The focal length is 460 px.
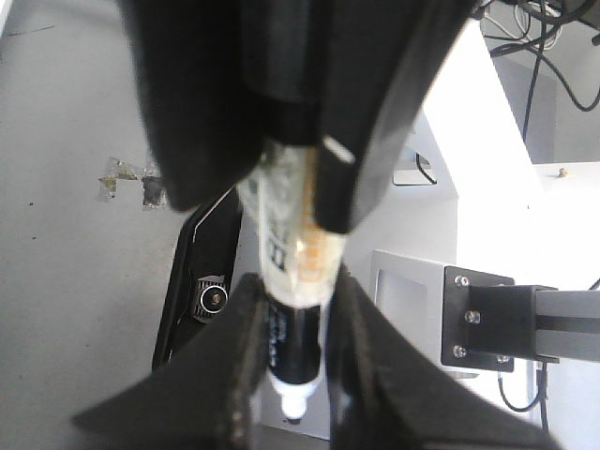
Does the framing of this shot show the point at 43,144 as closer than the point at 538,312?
No

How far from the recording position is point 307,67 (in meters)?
0.06

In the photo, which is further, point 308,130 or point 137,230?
point 137,230

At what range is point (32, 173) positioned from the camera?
3.050ft

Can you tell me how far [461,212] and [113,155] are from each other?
77.3 centimetres

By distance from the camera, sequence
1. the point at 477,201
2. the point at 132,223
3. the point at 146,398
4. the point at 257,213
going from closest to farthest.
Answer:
the point at 146,398, the point at 257,213, the point at 477,201, the point at 132,223

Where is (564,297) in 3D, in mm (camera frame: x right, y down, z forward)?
(163, 58, 286)

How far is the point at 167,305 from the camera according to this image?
0.94 m

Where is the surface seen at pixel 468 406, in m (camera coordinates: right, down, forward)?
(0.024, 0.029, 0.066)

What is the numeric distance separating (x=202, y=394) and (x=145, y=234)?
3.196ft

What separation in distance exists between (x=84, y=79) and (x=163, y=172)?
1070 mm

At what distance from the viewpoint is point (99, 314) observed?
3.021 feet

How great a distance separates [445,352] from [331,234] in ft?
0.96

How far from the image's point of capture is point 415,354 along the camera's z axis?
85mm

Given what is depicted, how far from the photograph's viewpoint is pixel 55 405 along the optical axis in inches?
33.87

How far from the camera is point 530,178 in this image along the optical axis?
521 mm

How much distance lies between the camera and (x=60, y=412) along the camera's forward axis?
861mm

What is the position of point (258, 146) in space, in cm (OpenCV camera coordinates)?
(-0.7, -0.9, 7.5)

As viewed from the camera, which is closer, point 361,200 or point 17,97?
point 361,200

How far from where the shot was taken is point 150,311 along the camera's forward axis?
0.96 metres

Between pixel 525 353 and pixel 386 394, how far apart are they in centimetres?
27.8

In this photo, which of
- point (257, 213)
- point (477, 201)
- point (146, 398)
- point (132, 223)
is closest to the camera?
point (146, 398)
